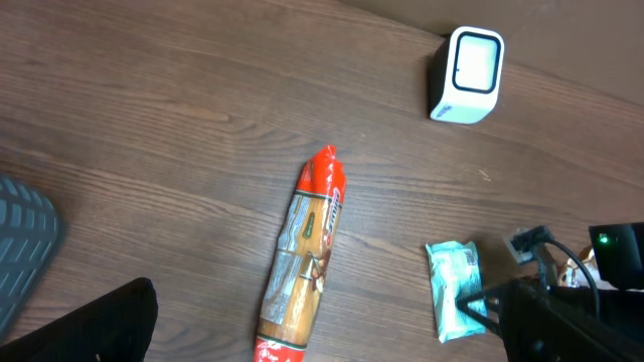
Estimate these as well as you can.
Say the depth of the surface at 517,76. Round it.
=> 59cm.
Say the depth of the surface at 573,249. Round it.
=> 53cm.
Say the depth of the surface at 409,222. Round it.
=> 48cm.
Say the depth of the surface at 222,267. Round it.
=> 42cm.
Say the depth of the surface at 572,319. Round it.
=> 7cm.
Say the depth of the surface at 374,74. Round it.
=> 53cm.
